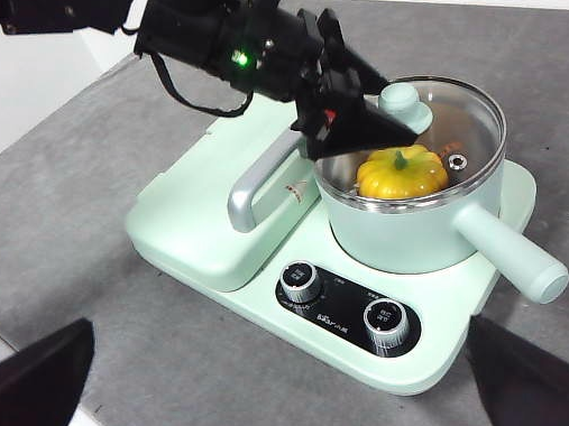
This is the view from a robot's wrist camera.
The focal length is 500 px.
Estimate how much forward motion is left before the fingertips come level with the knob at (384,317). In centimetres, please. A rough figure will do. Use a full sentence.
Along the tool axis, the knob at (384,317) sits beyond the tool tip by 23 cm.
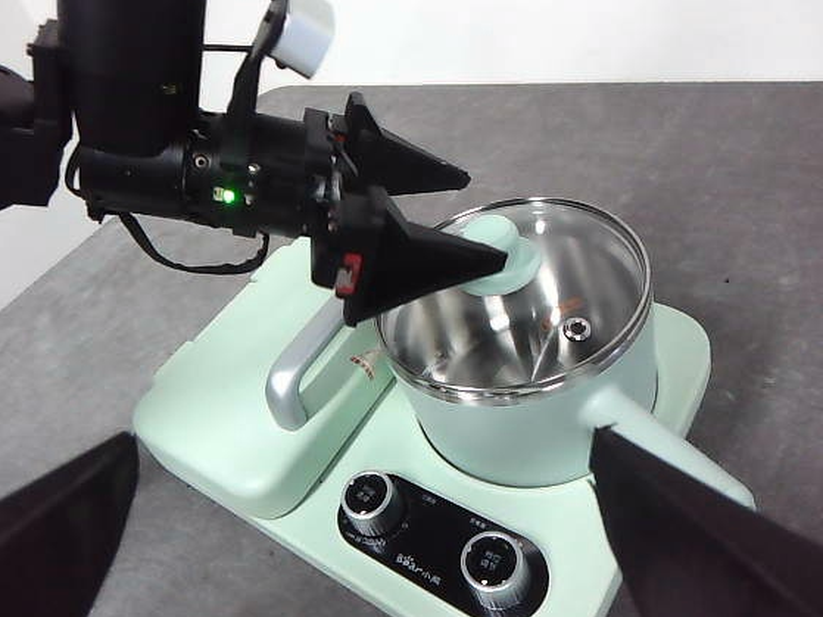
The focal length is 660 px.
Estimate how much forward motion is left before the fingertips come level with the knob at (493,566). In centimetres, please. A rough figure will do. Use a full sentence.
Along the tool axis, the knob at (493,566) sits beyond the tool tip by 16 cm.
